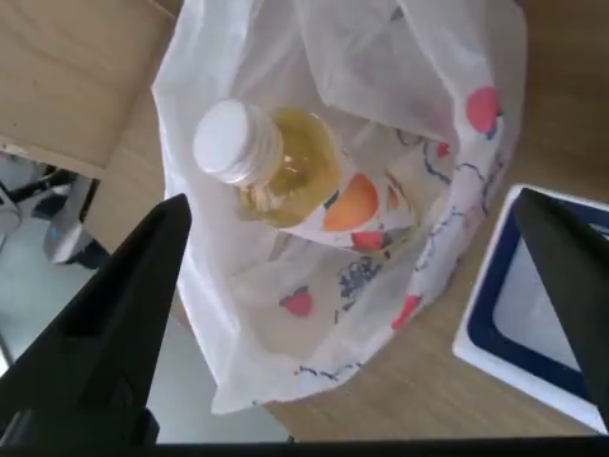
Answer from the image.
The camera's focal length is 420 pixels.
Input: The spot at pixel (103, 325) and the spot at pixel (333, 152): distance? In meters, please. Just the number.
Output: 0.166
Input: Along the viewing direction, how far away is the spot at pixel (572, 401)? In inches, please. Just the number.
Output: 7.5
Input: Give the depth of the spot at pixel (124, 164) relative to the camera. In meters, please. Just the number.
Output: 0.572
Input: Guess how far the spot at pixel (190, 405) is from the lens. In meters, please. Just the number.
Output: 1.451
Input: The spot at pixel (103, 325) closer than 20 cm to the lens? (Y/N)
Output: Y
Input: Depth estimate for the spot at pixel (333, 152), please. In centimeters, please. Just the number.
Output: 22.7
